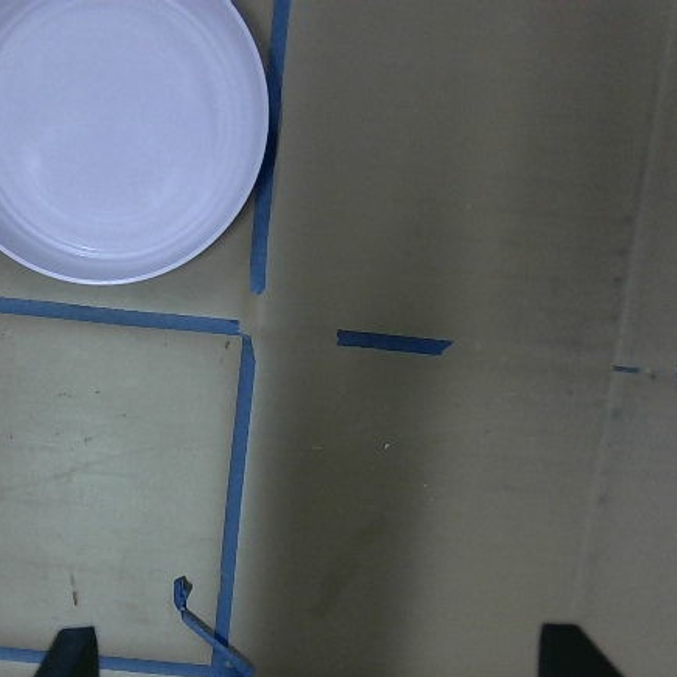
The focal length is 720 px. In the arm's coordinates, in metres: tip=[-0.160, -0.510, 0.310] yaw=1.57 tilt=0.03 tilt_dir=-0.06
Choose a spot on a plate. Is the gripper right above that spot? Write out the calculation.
Plate: at (98, 124)
Where the gripper would land: (286, 399)
Gap right in the picture ≈ -0.114 m
Gap up in the picture ≈ 0.173 m
Picture right, in the arm's axes = (cos(yaw), sin(yaw)) = (cos(1.57), sin(1.57)) = (0.001, 1.000)
Picture up, in the arm's axes = (-sin(yaw), cos(yaw)) = (-1.000, 0.001)
Move = gap right × picture right + gap up × picture up = -0.114 × (0.001, 1.000) + 0.173 × (-1.000, 0.001) = (-0.173, -0.114) m
Target = tip + move = (-0.160, -0.510) + (-0.173, -0.114) = (-0.333, -0.624) m
Length of the move = √((-0.173)² + (-0.114)²) = 0.207 m
Lined up (within 0.02 m)? 0.207 ≥ 0.02, so no
